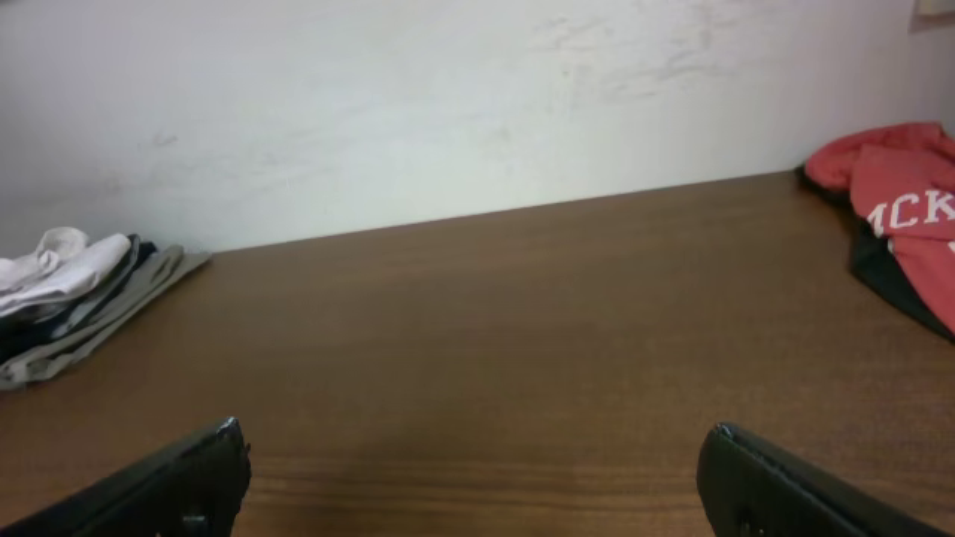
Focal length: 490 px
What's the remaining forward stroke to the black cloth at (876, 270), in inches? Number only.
10.4
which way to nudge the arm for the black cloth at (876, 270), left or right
right
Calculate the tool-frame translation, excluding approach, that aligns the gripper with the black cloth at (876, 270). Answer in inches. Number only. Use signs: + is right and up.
(12.1, -3.3)
